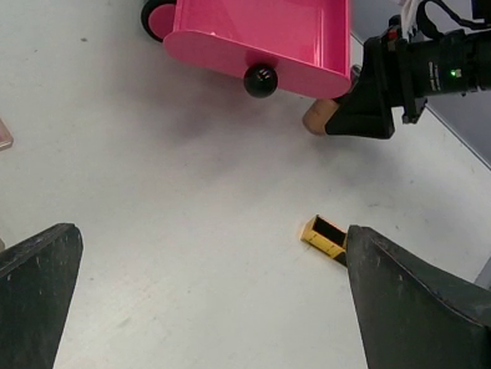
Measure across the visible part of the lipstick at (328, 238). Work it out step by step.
True size: about 3.0 cm
Edges: (321, 252), (336, 226)
Size in pixels = sqrt((336 - 321)^2 + (252 - 226)^2) = 30 px
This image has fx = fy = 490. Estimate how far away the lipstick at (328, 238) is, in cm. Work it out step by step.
Distance = focal length * true size / size in pixels = 490 * 3.0 / 30 = 49.0 cm
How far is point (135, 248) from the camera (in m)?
0.42
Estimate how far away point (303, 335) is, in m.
0.44
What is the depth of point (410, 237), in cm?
55.8
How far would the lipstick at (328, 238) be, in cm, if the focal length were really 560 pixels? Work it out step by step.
Distance = focal length * true size / size in pixels = 560 * 3.0 / 30 = 56.0 cm
